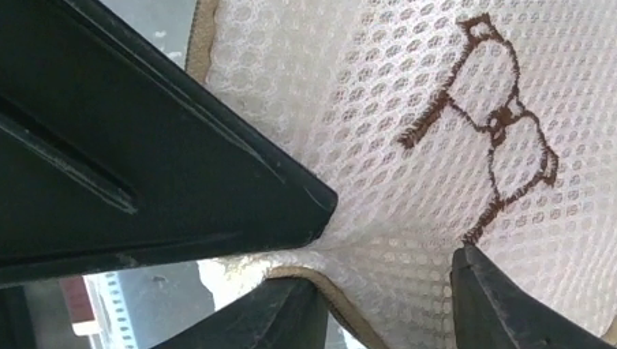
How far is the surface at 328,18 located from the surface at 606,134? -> 95 mm.
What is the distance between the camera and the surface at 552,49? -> 158 mm.
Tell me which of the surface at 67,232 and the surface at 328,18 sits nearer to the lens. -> The surface at 67,232.
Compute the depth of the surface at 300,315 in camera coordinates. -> 108 mm.
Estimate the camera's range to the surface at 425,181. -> 143 mm.
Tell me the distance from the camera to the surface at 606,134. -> 168 mm.
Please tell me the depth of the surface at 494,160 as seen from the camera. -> 151 mm.
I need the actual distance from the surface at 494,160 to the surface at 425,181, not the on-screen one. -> 23 mm.
